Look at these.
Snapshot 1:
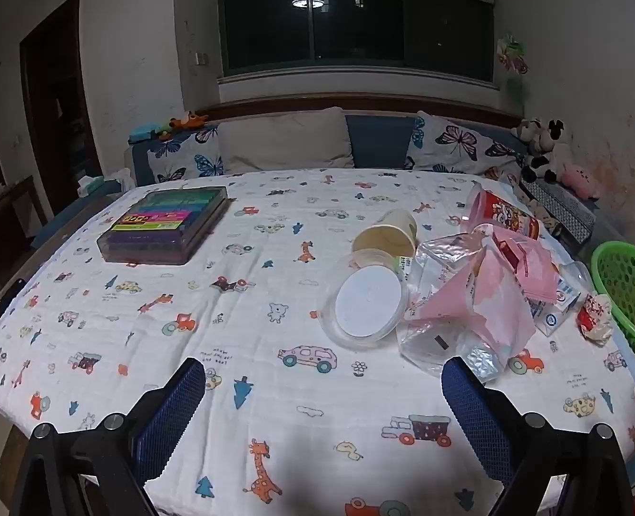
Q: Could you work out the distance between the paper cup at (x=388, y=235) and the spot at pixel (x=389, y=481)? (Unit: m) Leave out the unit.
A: 0.247
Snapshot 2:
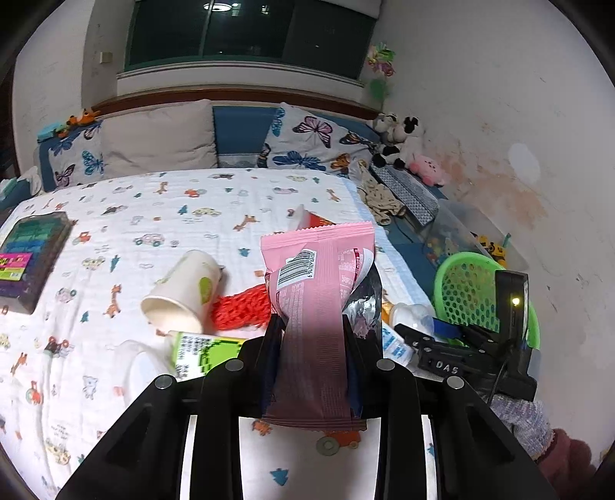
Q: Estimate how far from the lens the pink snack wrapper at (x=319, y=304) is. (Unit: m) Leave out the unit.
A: 0.112
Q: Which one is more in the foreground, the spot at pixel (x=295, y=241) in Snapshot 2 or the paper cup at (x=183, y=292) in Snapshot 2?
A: spot at pixel (x=295, y=241) in Snapshot 2
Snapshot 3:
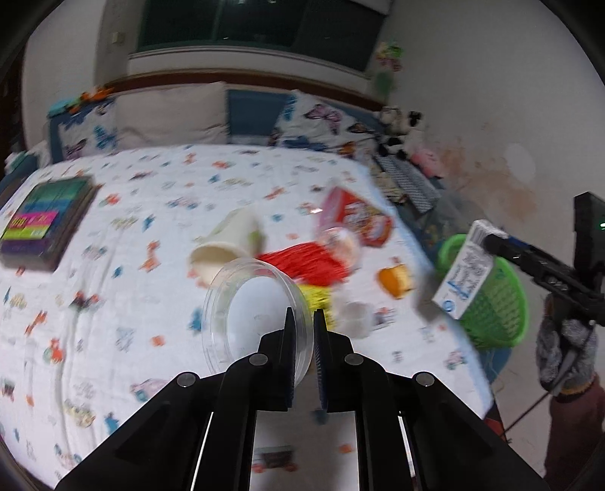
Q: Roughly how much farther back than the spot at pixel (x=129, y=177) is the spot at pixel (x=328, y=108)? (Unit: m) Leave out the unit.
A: 0.712
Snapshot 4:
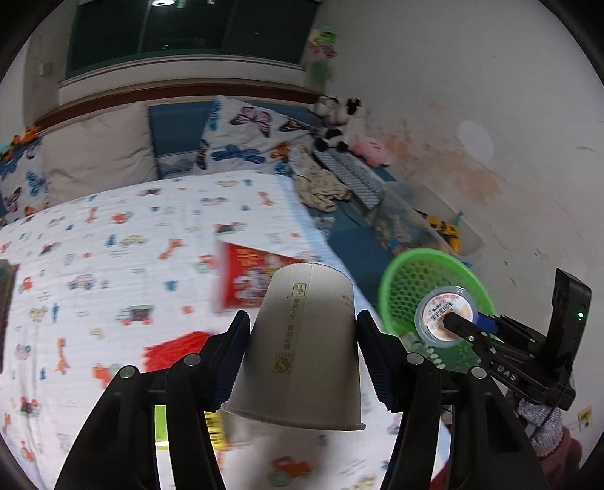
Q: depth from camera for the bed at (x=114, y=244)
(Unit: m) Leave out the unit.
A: 0.290
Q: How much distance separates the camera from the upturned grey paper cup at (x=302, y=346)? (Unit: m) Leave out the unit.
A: 0.095
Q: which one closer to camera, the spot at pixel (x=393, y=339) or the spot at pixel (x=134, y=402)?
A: spot at pixel (x=134, y=402)
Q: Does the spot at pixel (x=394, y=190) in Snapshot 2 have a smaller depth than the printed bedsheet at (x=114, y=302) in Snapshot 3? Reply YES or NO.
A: NO
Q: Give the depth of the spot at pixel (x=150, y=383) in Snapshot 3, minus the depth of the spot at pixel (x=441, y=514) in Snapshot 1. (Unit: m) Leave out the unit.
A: 0.034
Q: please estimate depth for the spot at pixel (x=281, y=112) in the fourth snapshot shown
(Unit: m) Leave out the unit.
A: 1.107
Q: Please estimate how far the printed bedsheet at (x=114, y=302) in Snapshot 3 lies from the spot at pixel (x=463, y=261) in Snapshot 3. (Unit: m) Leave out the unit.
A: 0.398
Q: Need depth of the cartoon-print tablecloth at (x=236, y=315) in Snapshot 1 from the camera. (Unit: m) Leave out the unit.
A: 0.305
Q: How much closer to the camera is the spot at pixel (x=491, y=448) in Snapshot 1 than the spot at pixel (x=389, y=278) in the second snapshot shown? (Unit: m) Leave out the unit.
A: 0.296
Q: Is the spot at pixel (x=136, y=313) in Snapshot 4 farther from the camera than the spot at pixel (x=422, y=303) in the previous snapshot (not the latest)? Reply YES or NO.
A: NO
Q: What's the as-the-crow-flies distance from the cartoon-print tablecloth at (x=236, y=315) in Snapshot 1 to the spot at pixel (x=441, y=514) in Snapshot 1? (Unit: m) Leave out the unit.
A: 0.271
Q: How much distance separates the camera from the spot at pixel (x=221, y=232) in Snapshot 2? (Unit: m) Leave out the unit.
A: 0.353
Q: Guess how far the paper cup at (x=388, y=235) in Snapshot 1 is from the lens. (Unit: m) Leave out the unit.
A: 0.322
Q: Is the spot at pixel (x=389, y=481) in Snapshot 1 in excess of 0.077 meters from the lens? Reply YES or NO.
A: YES
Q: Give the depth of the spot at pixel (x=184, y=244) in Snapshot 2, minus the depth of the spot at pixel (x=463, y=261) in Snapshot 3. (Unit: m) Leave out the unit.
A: 0.110
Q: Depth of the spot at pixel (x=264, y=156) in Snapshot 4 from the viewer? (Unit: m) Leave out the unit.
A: 1.043
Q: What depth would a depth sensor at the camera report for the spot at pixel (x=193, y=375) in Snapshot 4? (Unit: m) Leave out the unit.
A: 0.066
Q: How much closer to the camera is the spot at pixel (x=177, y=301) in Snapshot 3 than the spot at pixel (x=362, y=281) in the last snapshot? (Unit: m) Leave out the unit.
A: 0.553
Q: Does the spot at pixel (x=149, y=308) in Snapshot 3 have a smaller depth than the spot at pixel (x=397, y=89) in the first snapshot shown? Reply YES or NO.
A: YES
